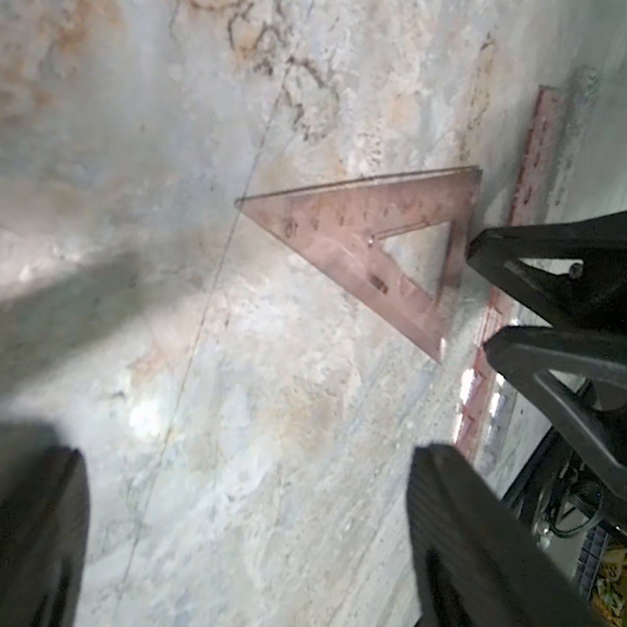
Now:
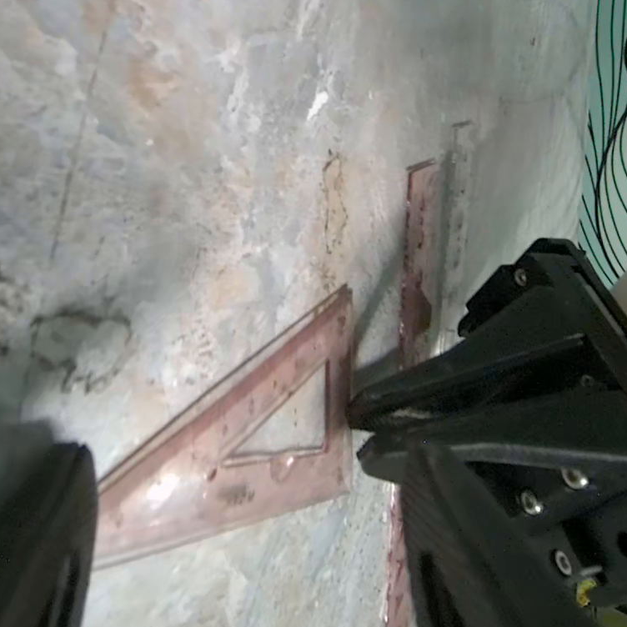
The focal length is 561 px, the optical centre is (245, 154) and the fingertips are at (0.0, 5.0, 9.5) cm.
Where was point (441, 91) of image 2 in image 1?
[578, 26]
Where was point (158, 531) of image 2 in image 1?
[326, 259]
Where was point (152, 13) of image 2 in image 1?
out of view
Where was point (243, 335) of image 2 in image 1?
[400, 162]
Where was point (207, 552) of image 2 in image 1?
[343, 335]
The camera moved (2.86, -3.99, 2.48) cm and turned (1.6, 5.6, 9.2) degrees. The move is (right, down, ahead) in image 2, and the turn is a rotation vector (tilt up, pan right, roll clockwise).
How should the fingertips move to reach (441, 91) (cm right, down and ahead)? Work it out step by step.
Match in image 1: (578, 26)
Lens distortion: small
With the camera's turn undone = (578, 26) rotated by (-1.6, -5.6, -9.2) degrees = (484, 4)
Parallax in y = 4 - 91 = -87 px
Pixels from centre = 4 - 154 = -150 px
Depth = (focal length * move down - pixels from centre * move ahead) / parallax = (561 * (-3.99) - (-150) * 2.48) / (-87) = (-2238.39 - (-372)) / (-87) = -1866.39 / (-87) = 21.5 cm
Right of the camera = (x - centre x) * depth / focal length = (441 - 245) * 21.5 / 561 = 7.5 cm
Down from the camera = (y - centre y) * depth / focal length = (91 - 154) * 21.5 / 561 = -2.4 cm
From the fingertips = (right, down, depth) - fingertips = (7.5, -2.4, 21.5) - (0.0, 5.0, 9.5) = (7.5, -7.4, 12.0) cm
Would closing now pinch that exact spot? no
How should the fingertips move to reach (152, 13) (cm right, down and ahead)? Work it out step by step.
Match in image 1: out of view, so can't triangulate
Estimated depth ~ 10.1 cm
Right of the camera = (x - centre x) * depth / focal length = (152 - 245) * 10.1 / 561 = -1.7 cm
Down from the camera = (y - centre y) * depth / focal length = (13 - 154) * 10.1 / 561 = -2.5 cm
From the fingertips = (right, down, depth) - fingertips = (-1.7, -2.5, 10.1) - (0.0, 5.0, 9.5) = (-1.7, -7.5, 0.6) cm
Would closing now pinch that exact spot? no
